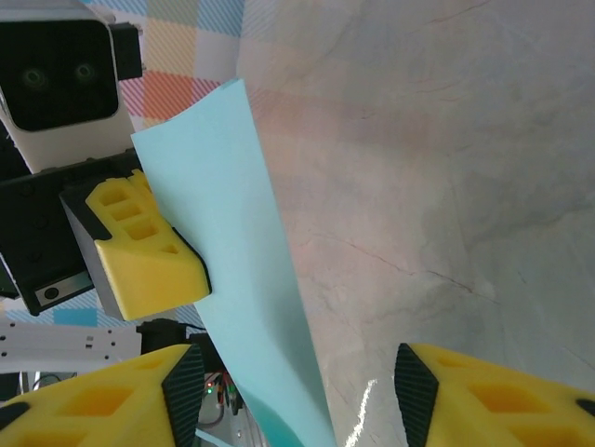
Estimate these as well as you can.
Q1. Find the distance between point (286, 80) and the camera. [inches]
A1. 15.0 inches.

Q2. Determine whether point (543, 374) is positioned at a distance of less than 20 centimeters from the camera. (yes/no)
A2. Yes.

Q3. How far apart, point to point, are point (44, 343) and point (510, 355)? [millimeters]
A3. 507 millimeters.

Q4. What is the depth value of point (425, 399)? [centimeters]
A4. 7.7 centimeters.

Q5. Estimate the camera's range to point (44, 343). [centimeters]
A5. 44.5 centimeters.

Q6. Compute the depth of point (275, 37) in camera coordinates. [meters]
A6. 0.432 meters.

